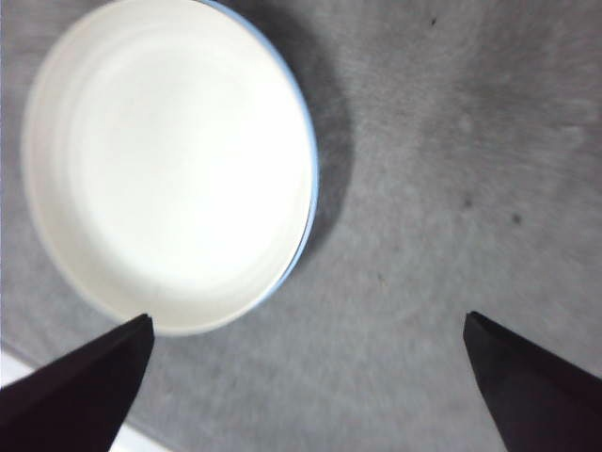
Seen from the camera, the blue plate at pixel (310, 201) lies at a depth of 24 cm.
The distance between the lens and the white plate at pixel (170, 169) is 29 cm.
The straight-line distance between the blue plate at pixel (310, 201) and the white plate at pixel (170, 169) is 11 cm.
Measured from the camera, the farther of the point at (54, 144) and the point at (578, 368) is the point at (54, 144).
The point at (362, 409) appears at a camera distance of 27 cm.
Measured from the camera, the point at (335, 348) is 27 cm away.
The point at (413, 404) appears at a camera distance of 26 cm.
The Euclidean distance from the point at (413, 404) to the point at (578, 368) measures 19 cm.
